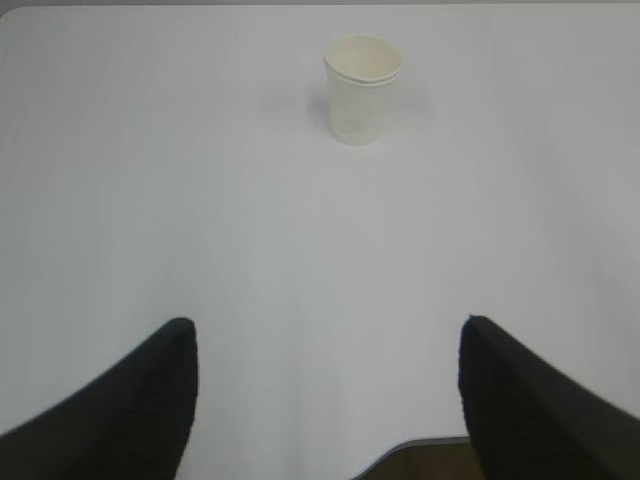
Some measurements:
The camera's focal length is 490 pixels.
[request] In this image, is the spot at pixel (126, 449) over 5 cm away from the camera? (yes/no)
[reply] Yes.
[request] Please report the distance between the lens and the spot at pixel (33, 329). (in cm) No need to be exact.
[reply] 37
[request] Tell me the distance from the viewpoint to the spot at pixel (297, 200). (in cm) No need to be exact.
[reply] 45
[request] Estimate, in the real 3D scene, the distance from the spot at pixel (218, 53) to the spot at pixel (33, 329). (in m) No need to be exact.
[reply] 0.38
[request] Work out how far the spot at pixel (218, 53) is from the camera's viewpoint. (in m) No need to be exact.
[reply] 0.59
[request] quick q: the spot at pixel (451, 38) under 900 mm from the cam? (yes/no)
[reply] Yes.
